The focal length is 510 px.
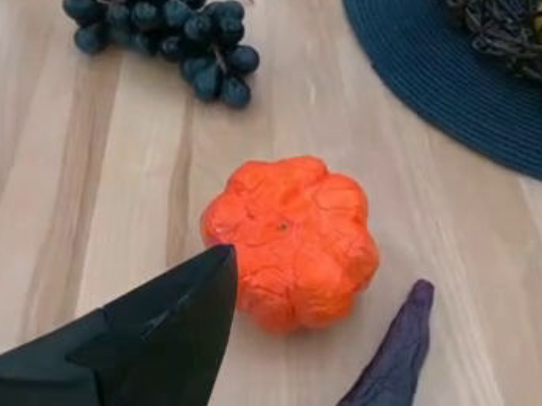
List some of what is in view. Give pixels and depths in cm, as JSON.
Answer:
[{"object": "purple eggplant", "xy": [380, 372], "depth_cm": 20.6}, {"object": "round dark mat", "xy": [500, 95], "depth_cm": 31.1}]

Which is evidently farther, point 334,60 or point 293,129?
point 334,60

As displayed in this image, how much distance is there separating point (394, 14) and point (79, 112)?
0.22 metres

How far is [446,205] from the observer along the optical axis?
0.27 metres

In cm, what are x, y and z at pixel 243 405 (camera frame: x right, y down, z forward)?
(-1.0, 8.4, 22.0)

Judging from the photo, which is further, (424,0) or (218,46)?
(424,0)

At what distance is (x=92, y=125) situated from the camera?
0.30m

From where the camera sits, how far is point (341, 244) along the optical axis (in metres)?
0.20

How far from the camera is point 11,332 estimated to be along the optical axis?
24.1 cm

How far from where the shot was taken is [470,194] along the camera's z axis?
0.898 ft

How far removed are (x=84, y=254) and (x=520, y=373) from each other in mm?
212

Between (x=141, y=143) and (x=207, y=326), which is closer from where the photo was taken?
(x=207, y=326)

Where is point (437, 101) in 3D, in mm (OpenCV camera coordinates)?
(106, -64, 309)

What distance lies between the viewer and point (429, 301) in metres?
0.23

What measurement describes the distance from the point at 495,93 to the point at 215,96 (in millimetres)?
179

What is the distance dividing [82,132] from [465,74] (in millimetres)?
239

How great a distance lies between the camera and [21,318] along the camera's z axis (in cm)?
24.4

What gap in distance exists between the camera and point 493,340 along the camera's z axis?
0.23m
